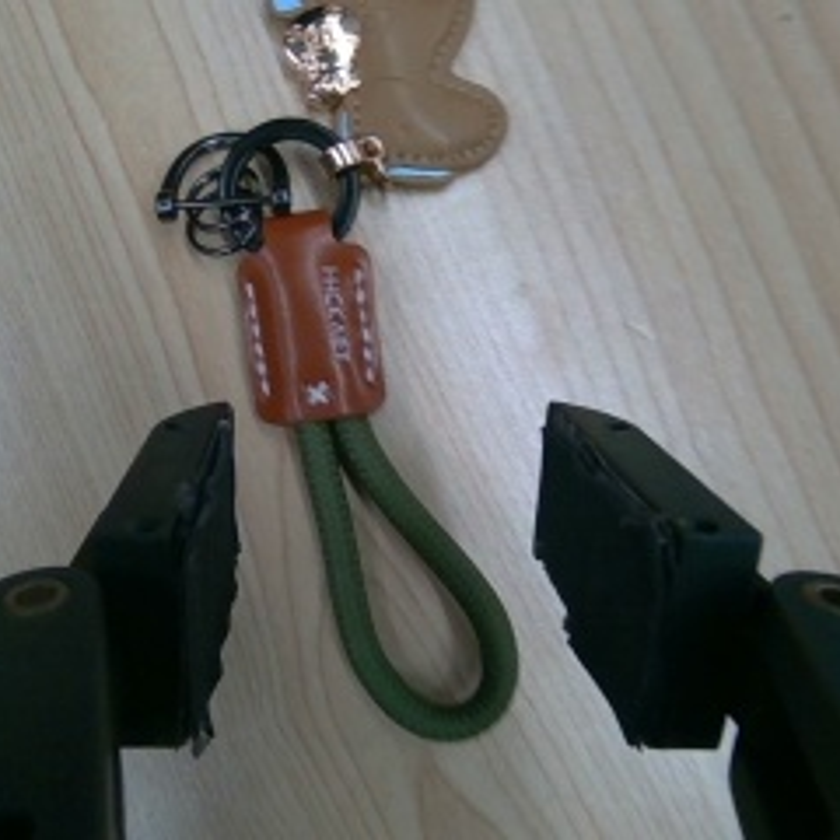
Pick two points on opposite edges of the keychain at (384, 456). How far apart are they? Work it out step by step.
Real size ≈ 12.0 cm
Opposite edges: (247, 135), (497, 720)
Size in pixels = √((497 − 247)² + (720 − 135)²) = 636 px
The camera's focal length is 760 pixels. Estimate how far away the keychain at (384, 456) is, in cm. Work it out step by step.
Distance from the camera = focal length × real size ÷ size in pixels = 760 × 12.0 ÷ 636 = 14.3 cm
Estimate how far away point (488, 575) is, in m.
0.15
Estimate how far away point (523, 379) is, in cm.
15.2
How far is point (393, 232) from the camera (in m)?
0.15
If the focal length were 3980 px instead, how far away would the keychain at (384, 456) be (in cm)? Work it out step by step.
Distance from the camera = focal length × real size ÷ size in pixels = 3980 × 12.0 ÷ 636 = 75.1 cm
